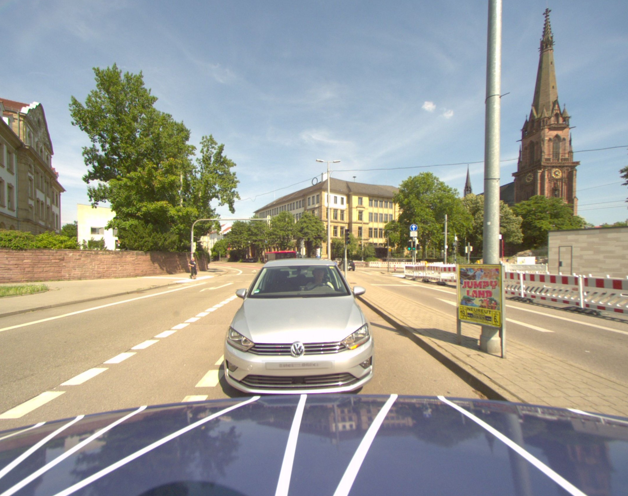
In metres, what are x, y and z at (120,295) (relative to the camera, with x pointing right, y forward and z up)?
(-9.54, 12.67, -2.32)

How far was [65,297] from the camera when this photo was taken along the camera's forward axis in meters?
11.5

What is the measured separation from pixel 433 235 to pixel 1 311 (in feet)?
195

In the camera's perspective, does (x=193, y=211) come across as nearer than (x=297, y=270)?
No

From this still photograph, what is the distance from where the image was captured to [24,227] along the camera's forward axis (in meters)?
31.6

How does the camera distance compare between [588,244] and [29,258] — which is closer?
[588,244]

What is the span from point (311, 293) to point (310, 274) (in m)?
0.60

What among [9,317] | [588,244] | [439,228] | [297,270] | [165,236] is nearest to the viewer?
[297,270]

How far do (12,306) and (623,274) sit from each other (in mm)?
23705

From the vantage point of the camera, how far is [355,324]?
320cm

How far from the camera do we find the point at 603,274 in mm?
11872

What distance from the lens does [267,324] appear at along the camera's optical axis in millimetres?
3064

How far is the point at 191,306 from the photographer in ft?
31.6

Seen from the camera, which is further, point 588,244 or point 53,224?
point 53,224

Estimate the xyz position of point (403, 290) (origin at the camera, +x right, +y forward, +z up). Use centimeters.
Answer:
(456, 1372, -219)

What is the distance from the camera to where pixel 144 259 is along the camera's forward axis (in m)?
23.6

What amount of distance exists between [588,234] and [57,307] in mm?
21827

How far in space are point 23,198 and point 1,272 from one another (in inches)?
966

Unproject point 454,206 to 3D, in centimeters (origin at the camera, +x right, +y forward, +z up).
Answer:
(2833, 5564, 828)

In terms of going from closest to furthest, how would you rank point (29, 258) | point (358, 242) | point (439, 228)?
point (29, 258) → point (439, 228) → point (358, 242)

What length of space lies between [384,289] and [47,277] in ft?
71.9

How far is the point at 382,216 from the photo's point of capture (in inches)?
3101

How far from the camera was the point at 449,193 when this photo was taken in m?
56.6
